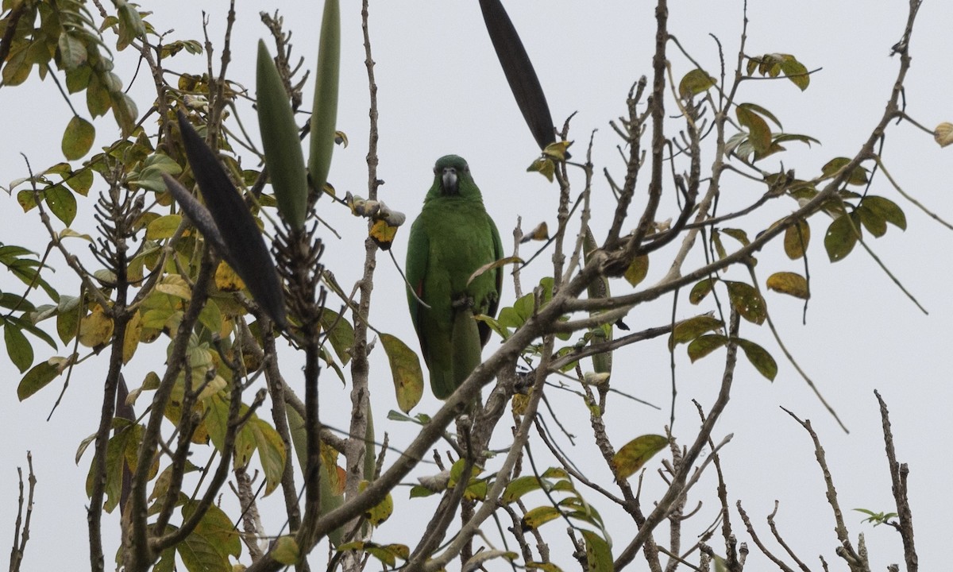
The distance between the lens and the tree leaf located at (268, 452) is 157 centimeters.
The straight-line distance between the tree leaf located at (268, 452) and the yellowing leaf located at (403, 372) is 26 centimeters.
